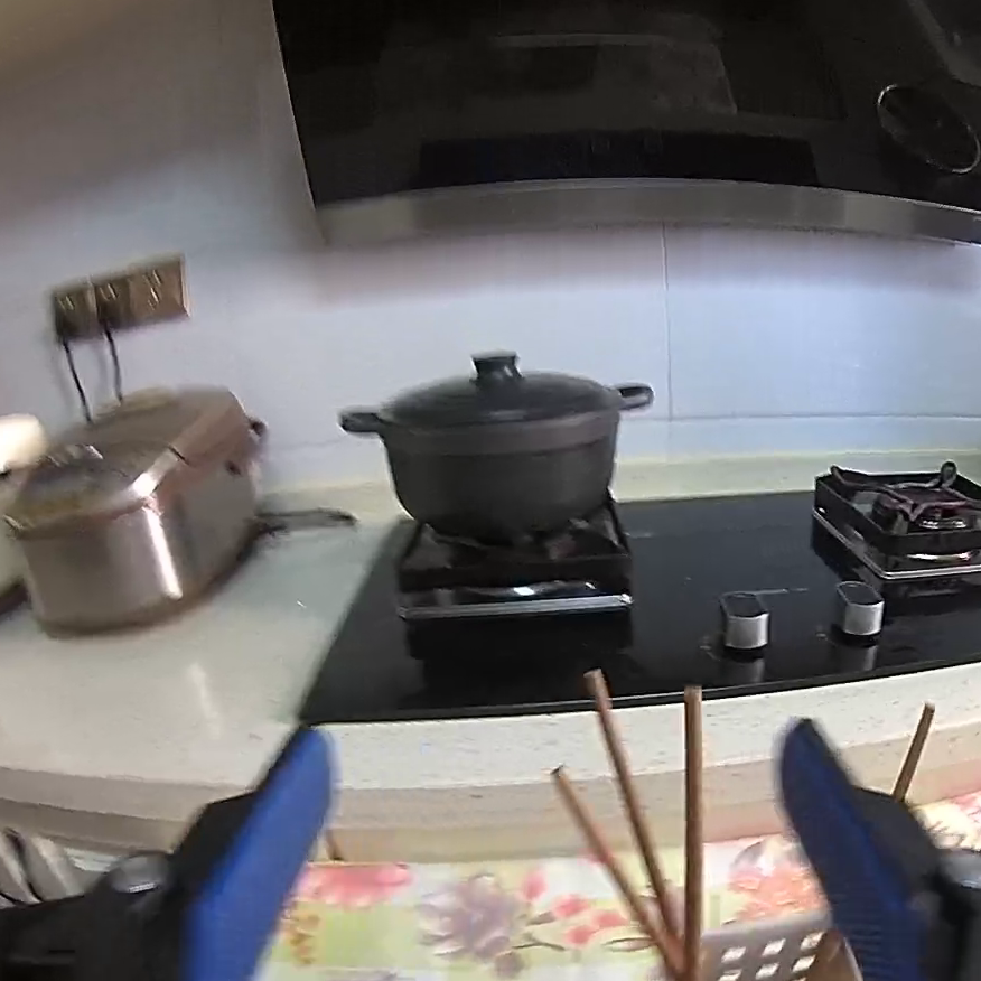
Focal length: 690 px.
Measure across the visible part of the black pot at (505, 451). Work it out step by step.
Actual size ≈ 26.3 cm
Opposite edges: (343, 412), (612, 475)
Size in the image = √((612 − 343)² + (475 − 412)²) = 276 px
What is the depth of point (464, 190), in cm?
72.3
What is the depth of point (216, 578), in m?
0.72
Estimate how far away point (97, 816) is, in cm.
45.2
